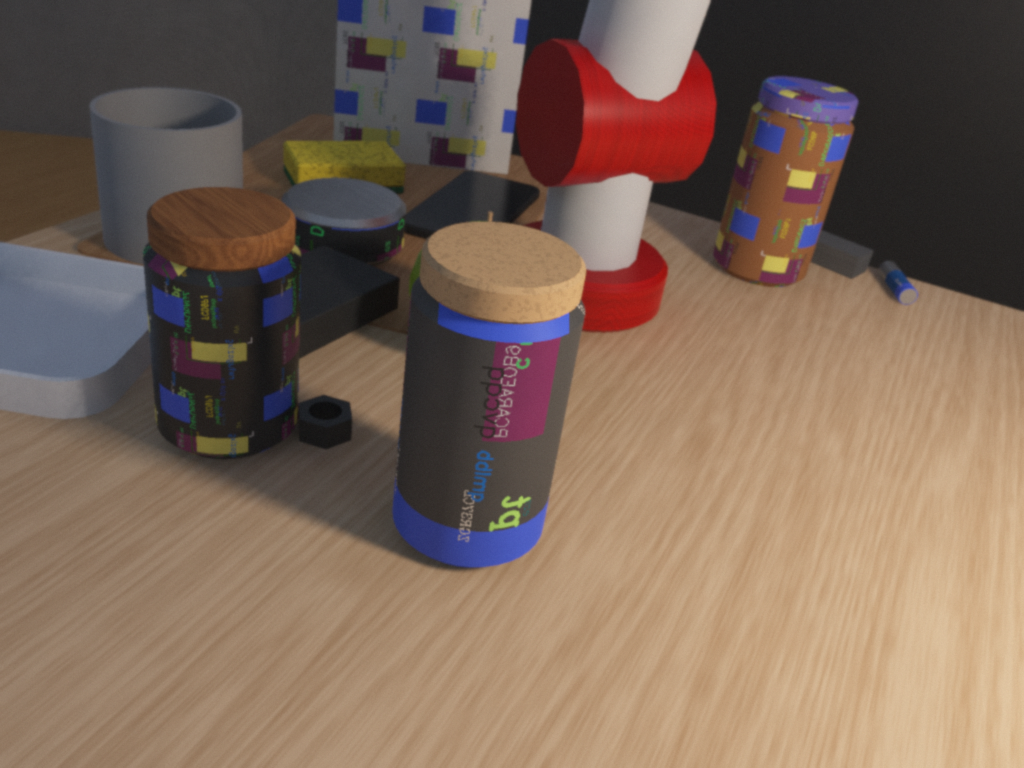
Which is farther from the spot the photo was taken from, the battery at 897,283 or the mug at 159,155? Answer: battery
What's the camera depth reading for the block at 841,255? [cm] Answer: 74.1
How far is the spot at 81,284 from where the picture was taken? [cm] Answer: 56.1
